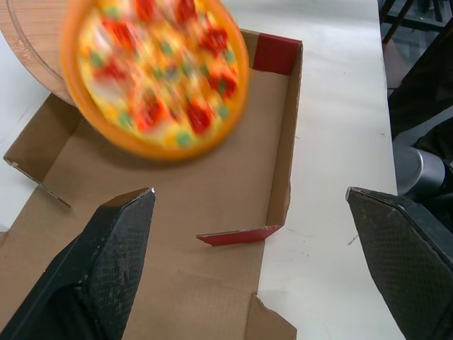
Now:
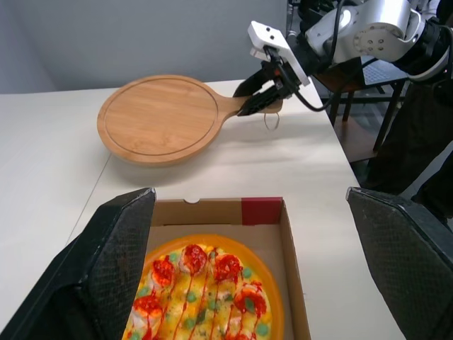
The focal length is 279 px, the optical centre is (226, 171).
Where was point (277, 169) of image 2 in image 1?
[303, 29]
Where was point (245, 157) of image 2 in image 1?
[273, 10]
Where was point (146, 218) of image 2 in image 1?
on the gripper
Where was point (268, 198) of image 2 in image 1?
[287, 39]
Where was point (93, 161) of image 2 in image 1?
out of view
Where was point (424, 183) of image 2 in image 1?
[439, 124]
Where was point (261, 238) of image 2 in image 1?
[268, 83]
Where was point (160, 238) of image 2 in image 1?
hidden
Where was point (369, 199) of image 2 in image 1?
on the gripper
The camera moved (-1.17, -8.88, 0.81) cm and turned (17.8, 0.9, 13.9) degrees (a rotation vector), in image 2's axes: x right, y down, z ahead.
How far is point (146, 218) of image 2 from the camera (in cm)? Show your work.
Match in image 1: it moves with the camera, so can't triangulate
Depth ≈ 9.3 cm
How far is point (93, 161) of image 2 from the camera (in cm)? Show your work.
Match in image 1: out of view, so can't triangulate
Depth ≈ 47.1 cm
